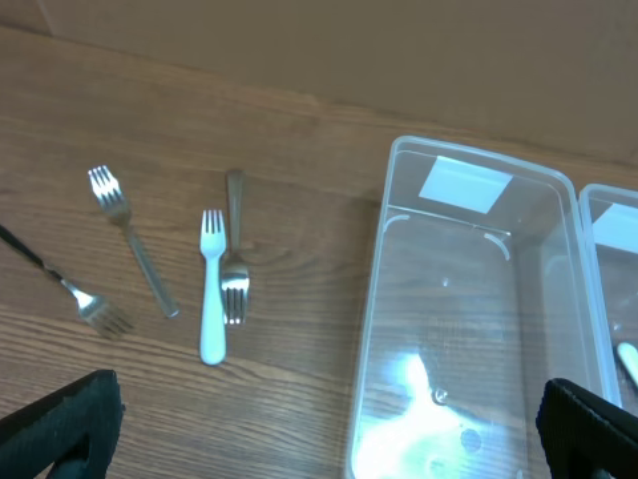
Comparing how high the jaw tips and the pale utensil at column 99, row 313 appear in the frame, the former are lower.
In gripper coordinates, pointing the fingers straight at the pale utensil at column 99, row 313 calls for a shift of 8.3 inches left and 6.1 inches down.
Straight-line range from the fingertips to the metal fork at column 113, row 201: 16.8 inches.
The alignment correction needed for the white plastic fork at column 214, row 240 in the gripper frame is 4.7 inches left and 4.8 inches down.
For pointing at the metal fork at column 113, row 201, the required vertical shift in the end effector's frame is down.
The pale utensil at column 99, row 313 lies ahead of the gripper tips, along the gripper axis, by 9.7 inches.
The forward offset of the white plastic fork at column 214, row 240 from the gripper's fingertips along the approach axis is 12.8 inches.
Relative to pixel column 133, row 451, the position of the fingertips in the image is higher.
